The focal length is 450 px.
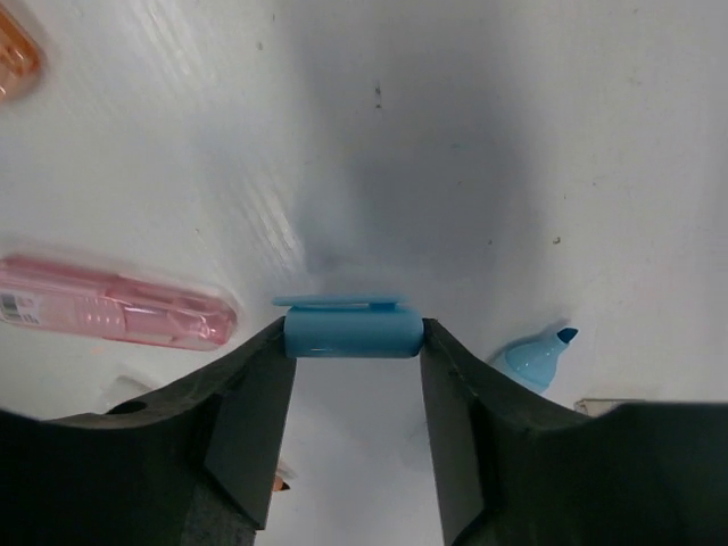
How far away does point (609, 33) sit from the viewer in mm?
115

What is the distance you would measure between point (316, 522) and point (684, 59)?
11.21 inches

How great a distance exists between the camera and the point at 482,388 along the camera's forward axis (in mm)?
85

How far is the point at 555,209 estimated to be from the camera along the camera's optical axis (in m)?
0.145

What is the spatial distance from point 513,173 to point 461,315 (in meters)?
0.059

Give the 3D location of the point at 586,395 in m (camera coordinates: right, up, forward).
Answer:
(0.094, -0.056, 0.197)

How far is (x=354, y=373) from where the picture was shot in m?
0.191

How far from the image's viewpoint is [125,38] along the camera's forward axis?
0.386 ft

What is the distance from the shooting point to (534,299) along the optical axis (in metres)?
0.166

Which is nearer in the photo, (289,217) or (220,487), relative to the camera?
(220,487)

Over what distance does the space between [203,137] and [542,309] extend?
0.132 metres

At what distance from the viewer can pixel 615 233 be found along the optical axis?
149 mm

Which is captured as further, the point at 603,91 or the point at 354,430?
the point at 354,430

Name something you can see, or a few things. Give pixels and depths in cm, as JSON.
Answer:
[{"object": "light-blue cap", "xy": [353, 330], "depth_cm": 13.4}]

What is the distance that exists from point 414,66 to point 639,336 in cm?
13.7

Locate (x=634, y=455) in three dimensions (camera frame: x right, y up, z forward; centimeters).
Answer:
(1.9, -1.4, 3.2)

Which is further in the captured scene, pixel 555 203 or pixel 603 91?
pixel 555 203

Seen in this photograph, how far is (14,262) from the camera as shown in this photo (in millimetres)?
156
